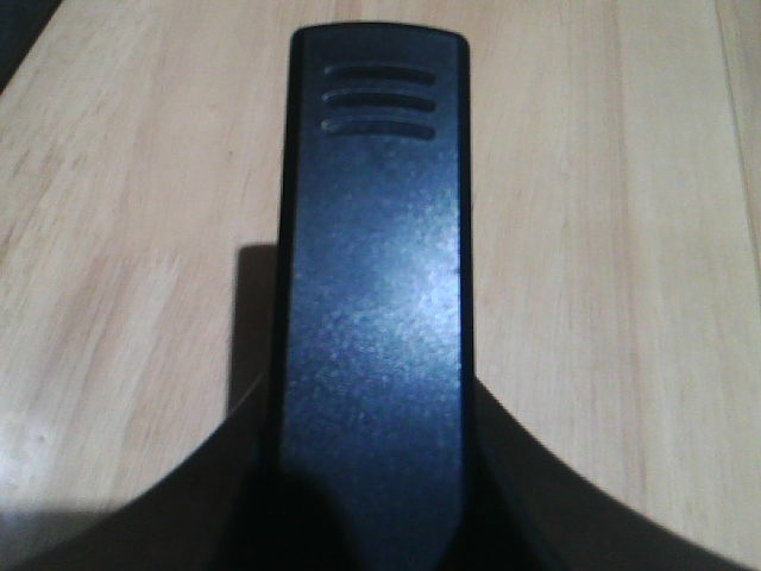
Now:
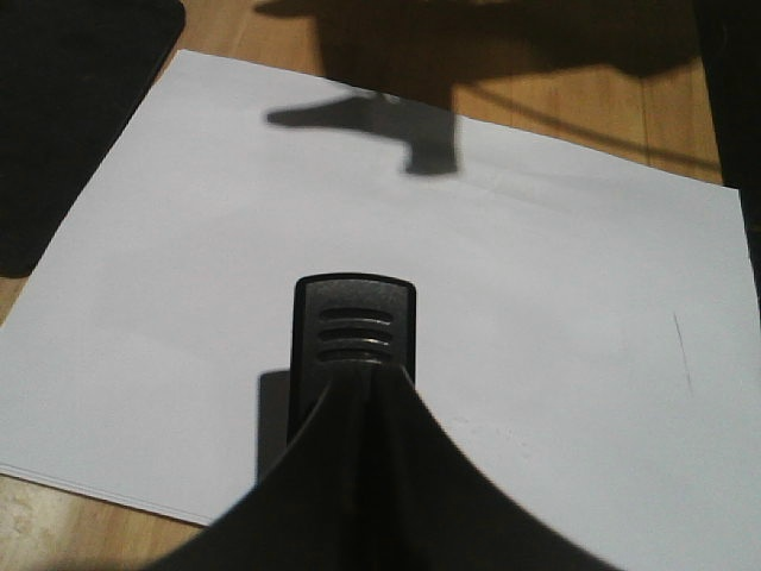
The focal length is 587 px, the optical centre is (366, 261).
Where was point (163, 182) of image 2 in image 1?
[130, 33]
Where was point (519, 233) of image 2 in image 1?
[576, 108]
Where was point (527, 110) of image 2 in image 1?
out of view
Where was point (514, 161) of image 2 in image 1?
[566, 25]
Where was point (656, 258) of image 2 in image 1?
[741, 141]
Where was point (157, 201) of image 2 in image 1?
[123, 55]
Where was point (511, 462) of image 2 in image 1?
[578, 374]
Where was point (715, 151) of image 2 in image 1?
out of view
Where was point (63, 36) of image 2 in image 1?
out of view
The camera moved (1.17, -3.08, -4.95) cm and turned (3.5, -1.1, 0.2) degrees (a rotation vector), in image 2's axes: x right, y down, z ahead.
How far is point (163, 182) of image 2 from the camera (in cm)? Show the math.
In image 1: (130, 33)
Lens distortion: small
Without the rotation = (130, 33) rotated by (-3.5, 1.1, -0.2) degrees = (147, 76)
Parallax in y = 76 - 182 = -106 px
Pixels from centre = 76 - 261 = -185 px
Depth = (focal length × move down - pixels from centre × move ahead) / parallax = (587 × (-3.08) - (-185) × (-4.95)) / (-106) = (-1807.96 - 915.75) / (-106) = -2723.71 / (-106) = 25.7 cm
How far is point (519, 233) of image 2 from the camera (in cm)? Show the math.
In image 1: (576, 108)
Lens distortion: small
Without the rotation = (576, 108) rotated by (-3.5, 1.1, -0.2) degrees = (585, 144)
Parallax in y = 144 - 233 = -89 px
Pixels from centre = 144 - 261 = -117 px
Depth = (focal length × move down - pixels from centre × move ahead) / parallax = (587 × (-3.08) - (-117) × (-4.95)) / (-89) = (-1807.96 - 579.15) / (-89) = -2387.11 / (-89) = 26.8 cm
